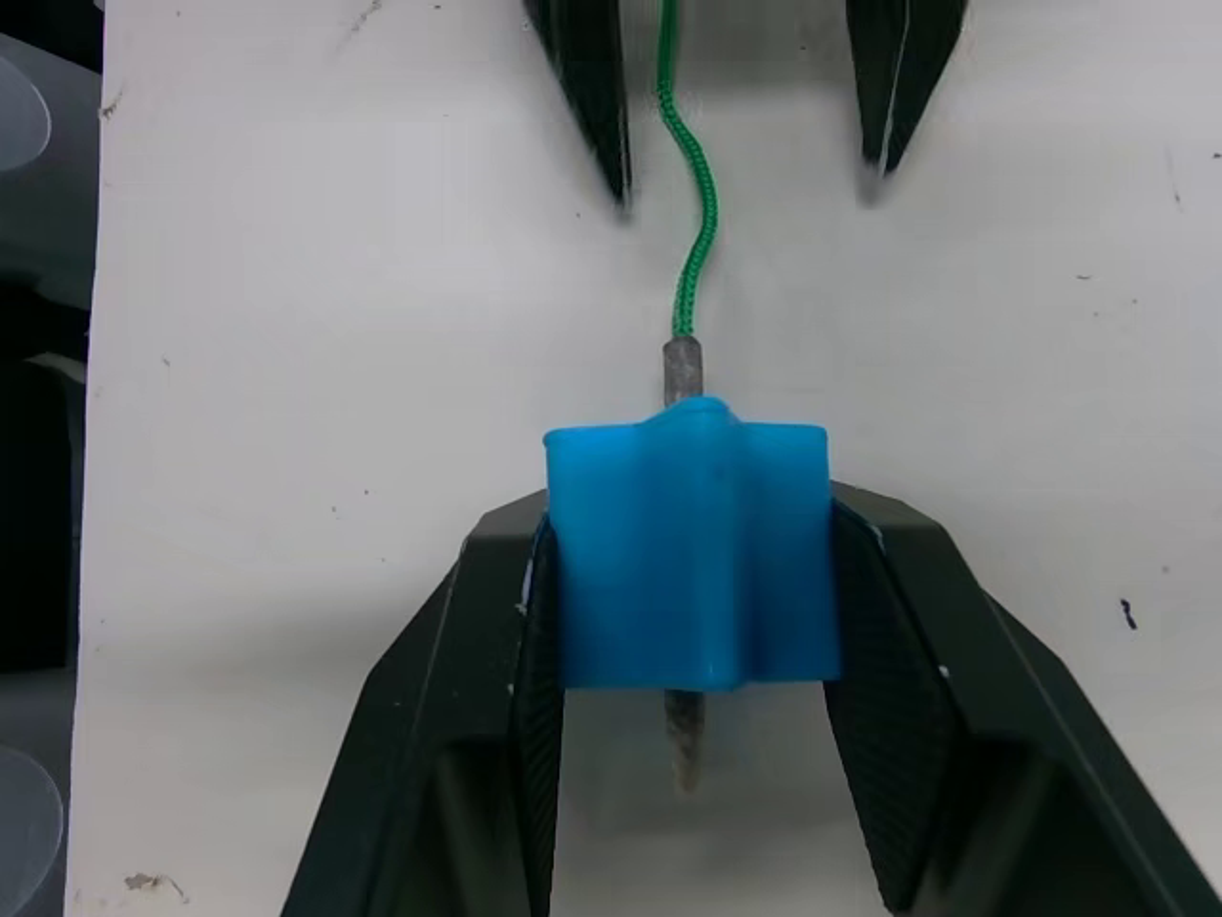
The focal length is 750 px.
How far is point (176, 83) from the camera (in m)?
0.12
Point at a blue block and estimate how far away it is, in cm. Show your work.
Location: (690, 514)
Edge pixels: (682, 401), (704, 690)
Apparent size = √((704 − 682)² + (690 − 401)²) = 290 px
Real size ≈ 3.0 cm
Distance from the camera = focal length × real size ÷ apparent size = 750 × 3.0 ÷ 290 = 7.8 cm
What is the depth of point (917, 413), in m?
0.11
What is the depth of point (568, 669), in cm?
7.9
